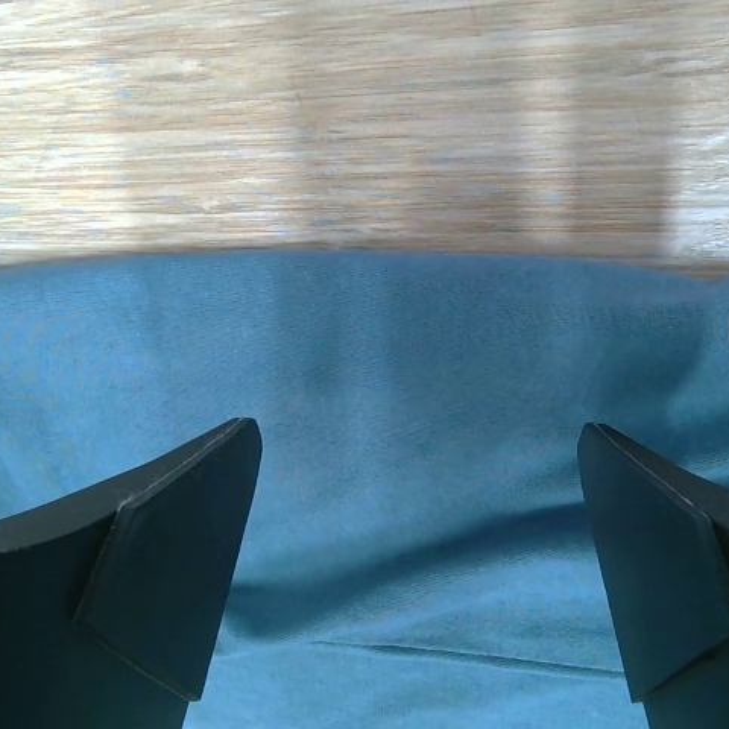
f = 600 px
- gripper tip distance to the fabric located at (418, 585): 2.6 inches
